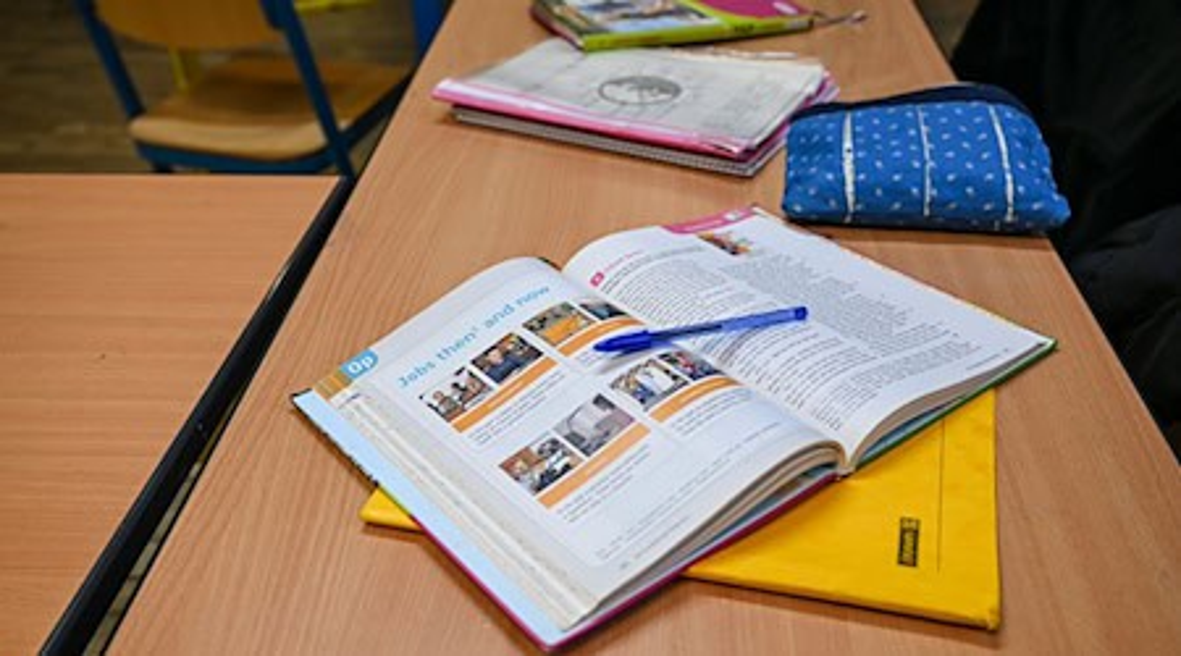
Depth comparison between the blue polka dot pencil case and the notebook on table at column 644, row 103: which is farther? the notebook on table
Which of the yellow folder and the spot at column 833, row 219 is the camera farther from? the spot at column 833, row 219
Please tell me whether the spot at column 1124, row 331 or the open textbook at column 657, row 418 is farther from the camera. the spot at column 1124, row 331
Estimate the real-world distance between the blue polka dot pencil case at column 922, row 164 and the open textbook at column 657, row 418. around 32.6cm
